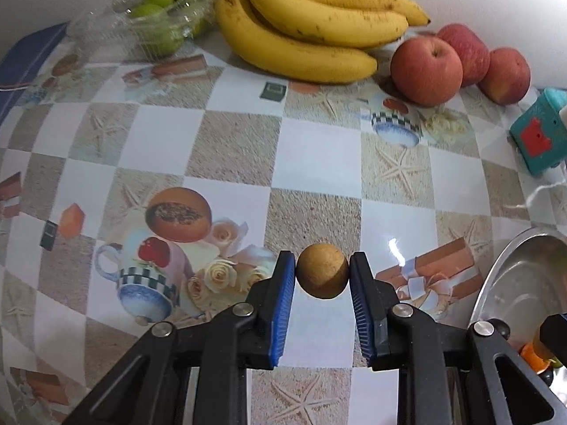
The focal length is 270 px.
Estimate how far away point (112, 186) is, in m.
0.170
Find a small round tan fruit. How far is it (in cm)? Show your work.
Pixel: (323, 270)
Edges: (322, 243), (322, 299)
Apparent size = 299 - 243 = 56 px
Real size ≈ 2.6 cm
Distance = focal length × real size / apparent size = 270 × 2.6 / 56 = 12.5 cm
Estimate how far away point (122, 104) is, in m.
0.197
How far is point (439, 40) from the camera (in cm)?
22.1
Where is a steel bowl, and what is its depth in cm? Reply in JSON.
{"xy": [495, 273], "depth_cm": 16.4}
